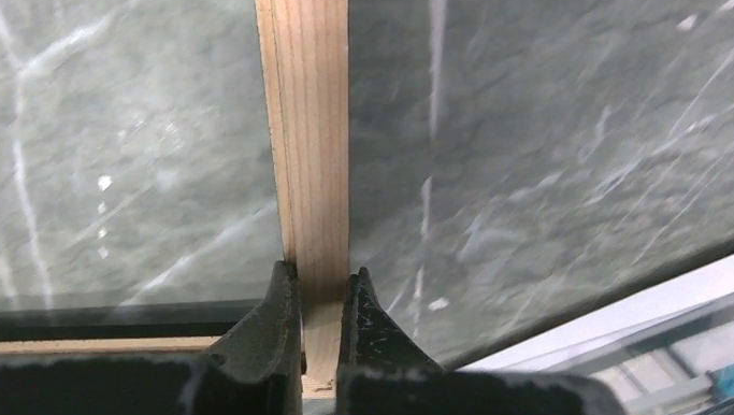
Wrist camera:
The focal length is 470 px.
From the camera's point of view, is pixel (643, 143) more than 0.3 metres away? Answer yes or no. no
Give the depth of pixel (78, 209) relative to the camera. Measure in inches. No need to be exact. about 6 inches
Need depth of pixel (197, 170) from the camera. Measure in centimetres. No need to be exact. about 14 centimetres
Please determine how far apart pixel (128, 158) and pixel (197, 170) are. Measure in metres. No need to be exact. about 0.02 metres
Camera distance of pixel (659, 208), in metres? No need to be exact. about 0.17 metres
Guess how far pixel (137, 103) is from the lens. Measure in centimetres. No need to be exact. about 13 centimetres
